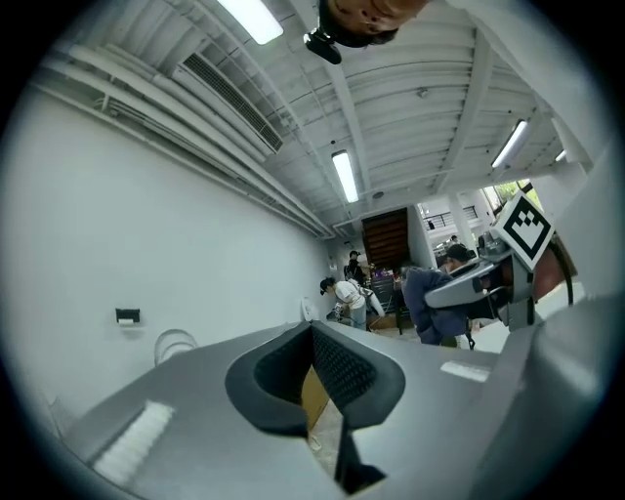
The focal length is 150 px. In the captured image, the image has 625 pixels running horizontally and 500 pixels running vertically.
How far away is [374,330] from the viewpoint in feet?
8.77

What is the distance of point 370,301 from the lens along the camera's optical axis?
6.817 ft

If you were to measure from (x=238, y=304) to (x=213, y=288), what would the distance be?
1.093ft

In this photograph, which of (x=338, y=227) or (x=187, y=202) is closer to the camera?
(x=187, y=202)

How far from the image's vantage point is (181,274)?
3.133 ft

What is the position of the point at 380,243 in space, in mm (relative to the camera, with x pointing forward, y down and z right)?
(4079, -182, 1996)

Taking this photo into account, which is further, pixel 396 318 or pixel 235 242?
pixel 396 318

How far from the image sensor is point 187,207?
1094mm

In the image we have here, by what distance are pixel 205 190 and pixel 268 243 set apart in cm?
108.5

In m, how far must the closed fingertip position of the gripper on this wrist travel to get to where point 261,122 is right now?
1.64

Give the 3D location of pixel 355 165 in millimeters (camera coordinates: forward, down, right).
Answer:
(2013, -1283, 666)

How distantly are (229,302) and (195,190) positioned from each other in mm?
1176

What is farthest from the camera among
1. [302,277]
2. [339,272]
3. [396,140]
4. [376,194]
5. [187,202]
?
[339,272]

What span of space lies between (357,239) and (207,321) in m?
4.31

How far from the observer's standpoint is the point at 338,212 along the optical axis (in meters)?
3.40

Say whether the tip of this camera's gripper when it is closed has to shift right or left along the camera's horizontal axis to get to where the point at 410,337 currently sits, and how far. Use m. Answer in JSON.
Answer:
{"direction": "right", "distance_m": 1.621}

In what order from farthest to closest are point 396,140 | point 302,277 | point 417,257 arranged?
point 417,257
point 302,277
point 396,140

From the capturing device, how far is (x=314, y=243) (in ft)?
12.48

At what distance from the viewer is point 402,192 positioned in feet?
9.31

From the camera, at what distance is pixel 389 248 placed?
161.26 inches

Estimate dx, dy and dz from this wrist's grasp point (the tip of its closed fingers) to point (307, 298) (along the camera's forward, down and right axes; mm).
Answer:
(2590, 863, -101)

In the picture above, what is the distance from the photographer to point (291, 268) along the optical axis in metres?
2.52

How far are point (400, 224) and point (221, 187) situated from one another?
13.354ft

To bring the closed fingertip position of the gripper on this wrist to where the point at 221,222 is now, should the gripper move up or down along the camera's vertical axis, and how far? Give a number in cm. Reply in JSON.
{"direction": "up", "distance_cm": 35.5}

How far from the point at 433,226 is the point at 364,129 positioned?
9.644 ft

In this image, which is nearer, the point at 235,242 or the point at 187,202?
the point at 187,202

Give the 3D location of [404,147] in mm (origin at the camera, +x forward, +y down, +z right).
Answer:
(1698, -1500, 1361)
